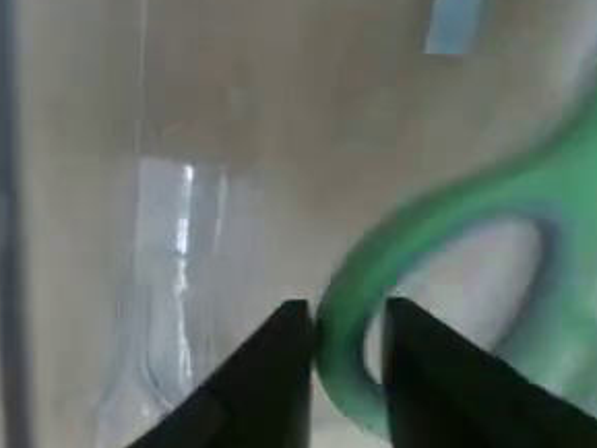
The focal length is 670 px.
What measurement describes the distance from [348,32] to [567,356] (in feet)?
0.351

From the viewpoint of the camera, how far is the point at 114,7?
122mm

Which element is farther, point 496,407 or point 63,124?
point 63,124

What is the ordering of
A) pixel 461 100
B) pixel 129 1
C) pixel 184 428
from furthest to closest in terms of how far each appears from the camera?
1. pixel 461 100
2. pixel 129 1
3. pixel 184 428

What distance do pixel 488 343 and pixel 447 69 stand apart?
0.074 metres

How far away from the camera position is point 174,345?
16.1 cm

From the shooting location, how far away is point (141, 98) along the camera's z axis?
5.17 inches

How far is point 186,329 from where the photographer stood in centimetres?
15.9

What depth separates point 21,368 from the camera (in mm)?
154

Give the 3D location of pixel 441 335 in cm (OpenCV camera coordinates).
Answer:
(1.9, 1.5, 9.1)

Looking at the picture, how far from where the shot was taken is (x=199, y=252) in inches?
5.92

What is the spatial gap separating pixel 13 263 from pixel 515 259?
115 millimetres

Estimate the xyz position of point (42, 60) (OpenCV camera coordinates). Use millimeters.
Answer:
(-47, -30, 124)

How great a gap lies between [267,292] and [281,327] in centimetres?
6.6

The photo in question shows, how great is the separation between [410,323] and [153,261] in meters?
0.071

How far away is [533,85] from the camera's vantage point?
0.147 metres

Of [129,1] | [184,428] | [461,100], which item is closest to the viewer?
[184,428]

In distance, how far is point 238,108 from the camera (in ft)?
0.448

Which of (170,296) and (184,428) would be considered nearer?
(184,428)

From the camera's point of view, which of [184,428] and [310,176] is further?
[310,176]

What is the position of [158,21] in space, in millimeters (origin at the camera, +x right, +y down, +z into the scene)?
(-26, -38, 125)

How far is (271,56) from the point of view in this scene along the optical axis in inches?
5.22

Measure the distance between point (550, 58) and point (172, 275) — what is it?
0.095m
